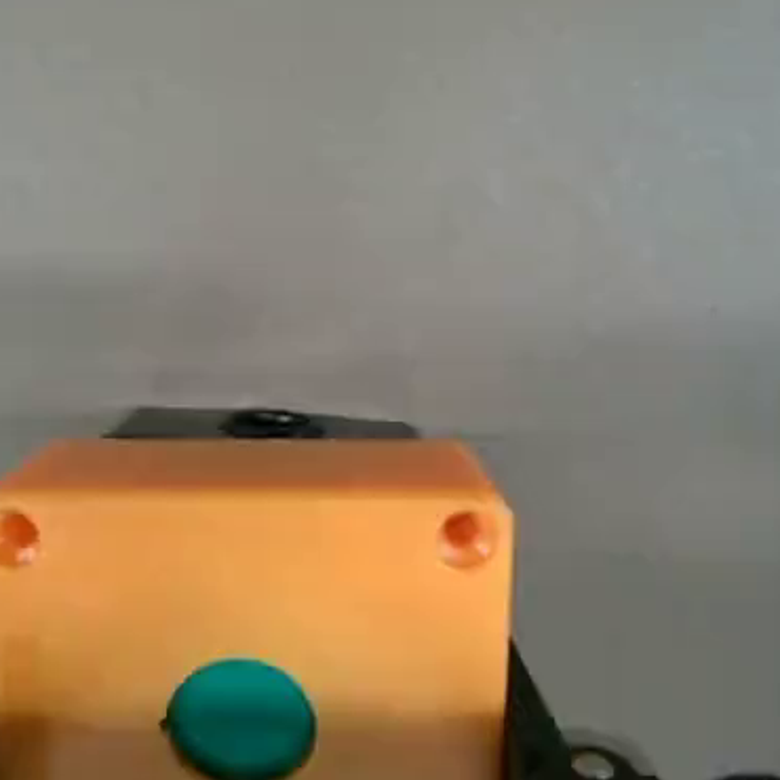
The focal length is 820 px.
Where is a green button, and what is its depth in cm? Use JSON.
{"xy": [241, 722], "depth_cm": 11.8}
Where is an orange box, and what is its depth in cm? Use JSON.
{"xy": [237, 633], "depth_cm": 11.6}
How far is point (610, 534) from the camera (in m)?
0.20
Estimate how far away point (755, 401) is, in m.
0.19
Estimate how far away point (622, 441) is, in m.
0.19
